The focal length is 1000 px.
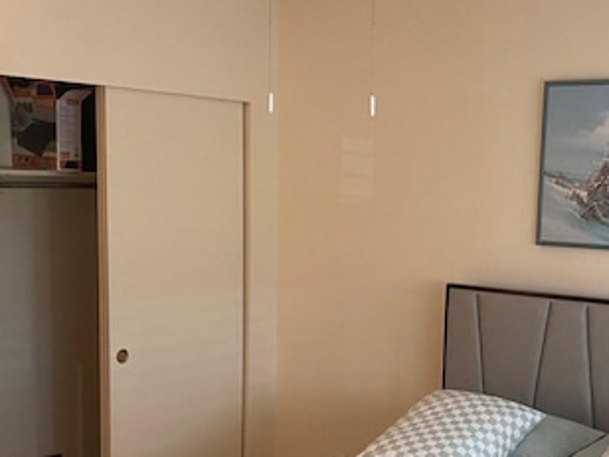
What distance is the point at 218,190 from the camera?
4.22m

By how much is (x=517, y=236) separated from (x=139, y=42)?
1.57m

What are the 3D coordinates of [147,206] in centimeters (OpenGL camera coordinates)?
(-60, 8, -396)

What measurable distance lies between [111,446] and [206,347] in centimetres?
57

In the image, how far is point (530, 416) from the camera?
3.23 m

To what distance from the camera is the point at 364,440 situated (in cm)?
416

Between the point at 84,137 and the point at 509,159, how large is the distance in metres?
1.77

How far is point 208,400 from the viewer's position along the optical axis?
13.9 feet

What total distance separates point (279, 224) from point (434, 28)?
1.10m

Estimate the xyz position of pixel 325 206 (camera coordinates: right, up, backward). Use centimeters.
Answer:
(9, 9, -425)

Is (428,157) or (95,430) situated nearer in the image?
(428,157)

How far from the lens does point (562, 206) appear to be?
11.6ft

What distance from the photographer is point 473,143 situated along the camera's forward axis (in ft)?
12.4

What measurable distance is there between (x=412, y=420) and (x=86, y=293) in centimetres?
197

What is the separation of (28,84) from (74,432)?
1.56m

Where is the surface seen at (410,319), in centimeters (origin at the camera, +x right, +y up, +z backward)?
(43, -37, -400)

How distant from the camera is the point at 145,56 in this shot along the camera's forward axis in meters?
3.89

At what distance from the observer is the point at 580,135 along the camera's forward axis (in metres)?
3.49

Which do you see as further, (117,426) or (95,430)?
(95,430)

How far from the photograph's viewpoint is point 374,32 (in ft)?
13.3
